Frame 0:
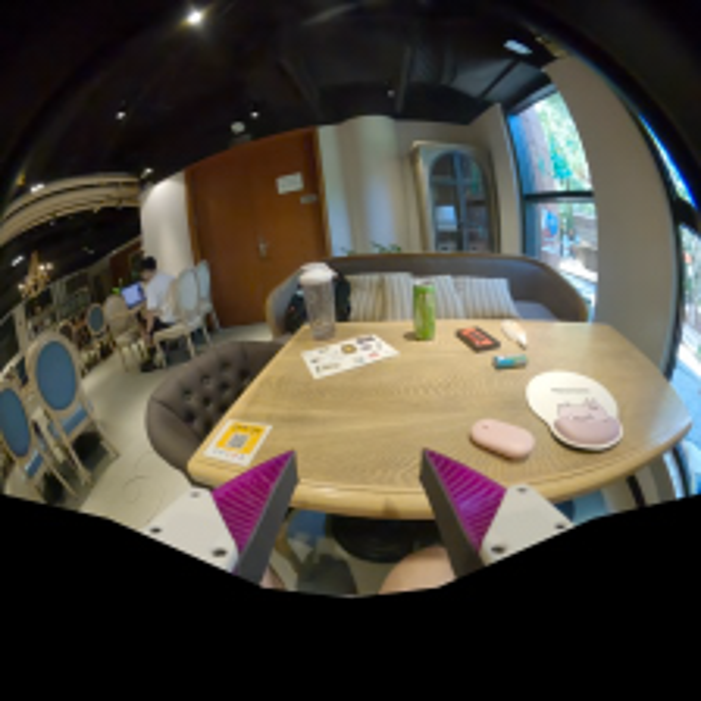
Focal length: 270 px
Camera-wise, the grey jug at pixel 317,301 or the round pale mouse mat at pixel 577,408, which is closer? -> round pale mouse mat
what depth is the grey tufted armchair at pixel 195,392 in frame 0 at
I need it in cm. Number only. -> 77.5
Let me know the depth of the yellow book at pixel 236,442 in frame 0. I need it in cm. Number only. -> 42.3
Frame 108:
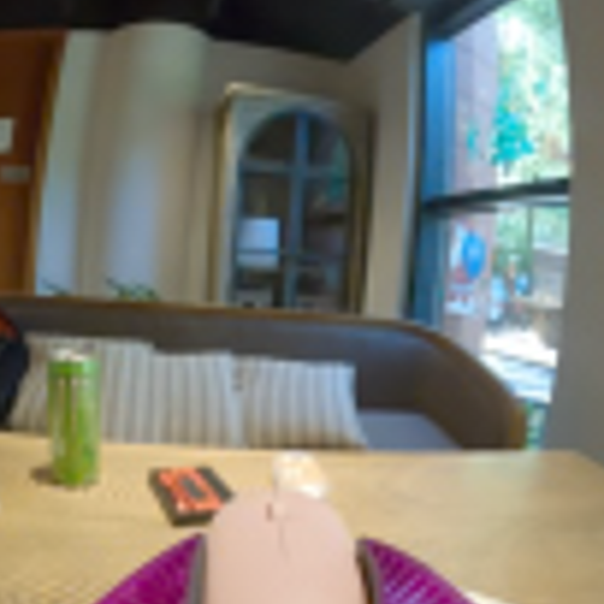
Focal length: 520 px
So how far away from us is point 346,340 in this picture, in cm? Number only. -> 163.3
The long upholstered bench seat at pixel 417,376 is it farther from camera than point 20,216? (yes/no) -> No.
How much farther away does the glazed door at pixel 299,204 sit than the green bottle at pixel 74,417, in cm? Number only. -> 224.5
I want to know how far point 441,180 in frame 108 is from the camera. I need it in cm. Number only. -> 253.8
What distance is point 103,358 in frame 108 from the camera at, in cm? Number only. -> 137.4
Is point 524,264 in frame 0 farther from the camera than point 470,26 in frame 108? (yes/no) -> No.
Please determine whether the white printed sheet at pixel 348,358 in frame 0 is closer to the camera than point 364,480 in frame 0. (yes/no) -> No.
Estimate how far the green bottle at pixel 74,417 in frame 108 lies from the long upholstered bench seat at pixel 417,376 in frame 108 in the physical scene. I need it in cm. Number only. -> 126.9
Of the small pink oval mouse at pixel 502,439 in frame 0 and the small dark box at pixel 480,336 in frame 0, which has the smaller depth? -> small pink oval mouse
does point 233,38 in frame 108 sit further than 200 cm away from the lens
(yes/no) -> Yes.
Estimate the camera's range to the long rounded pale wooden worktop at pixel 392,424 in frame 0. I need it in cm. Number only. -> 43.3
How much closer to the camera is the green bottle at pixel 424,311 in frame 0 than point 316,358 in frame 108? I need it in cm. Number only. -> 93.8
